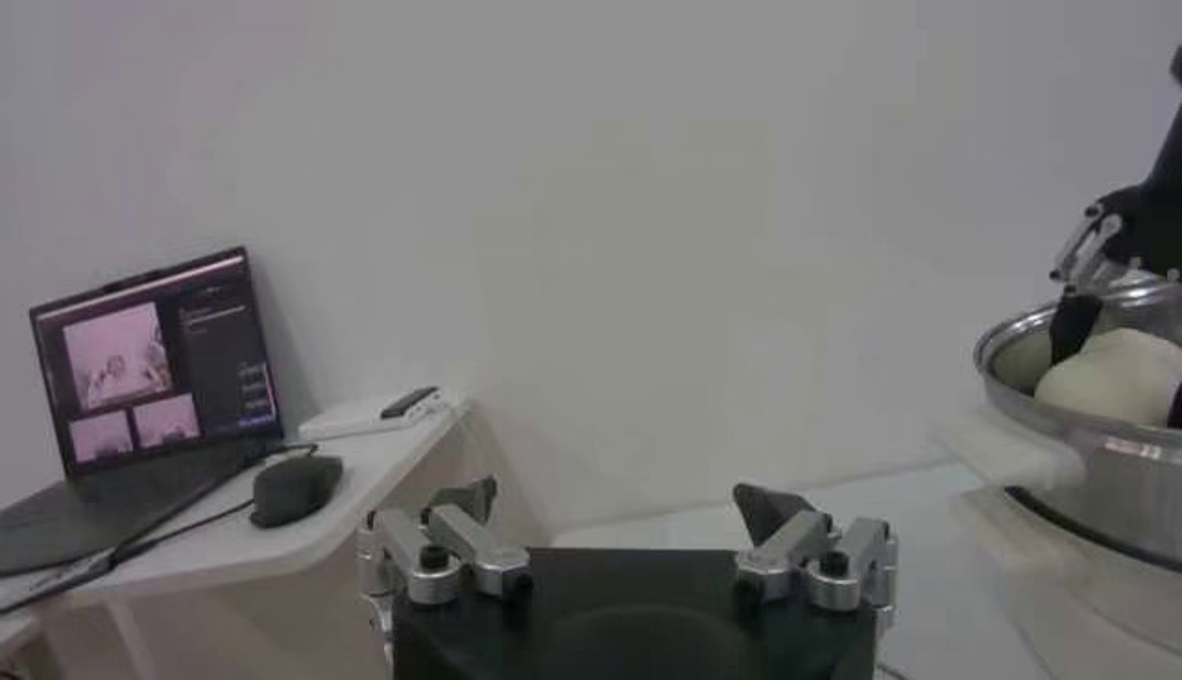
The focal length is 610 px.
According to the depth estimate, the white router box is 72.9 cm from the camera.
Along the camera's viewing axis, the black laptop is 81.1 cm out.
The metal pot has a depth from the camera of 29.9 cm.
